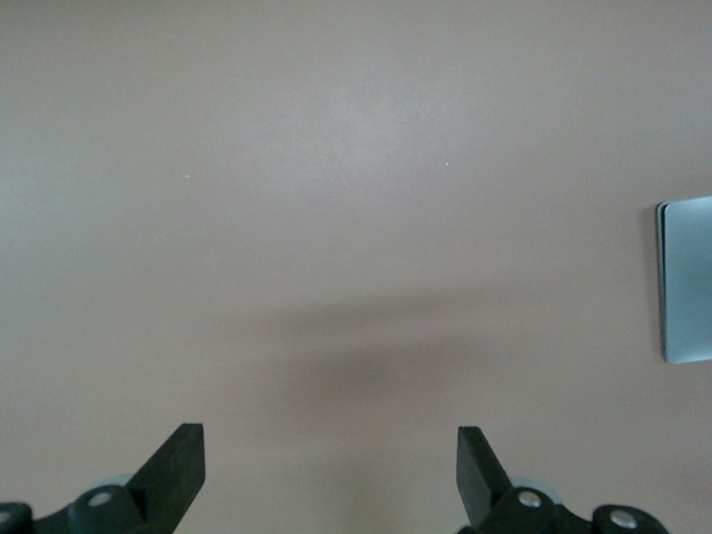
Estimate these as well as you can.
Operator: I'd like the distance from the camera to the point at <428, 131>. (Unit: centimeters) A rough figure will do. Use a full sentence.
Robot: The depth of the point at <428, 131> is 53 cm.
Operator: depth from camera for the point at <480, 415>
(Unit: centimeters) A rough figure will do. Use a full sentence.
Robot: The distance from the camera to the point at <480, 415> is 58 cm.
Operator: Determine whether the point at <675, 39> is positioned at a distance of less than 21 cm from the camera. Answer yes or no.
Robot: no
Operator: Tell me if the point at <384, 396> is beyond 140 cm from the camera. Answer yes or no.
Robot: no
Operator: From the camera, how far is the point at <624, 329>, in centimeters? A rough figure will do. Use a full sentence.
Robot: From the viewpoint of this photo, the point at <624, 329> is 56 cm away.
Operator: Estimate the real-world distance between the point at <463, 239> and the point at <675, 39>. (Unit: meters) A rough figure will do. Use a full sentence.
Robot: The point at <463, 239> and the point at <675, 39> are 0.34 m apart.
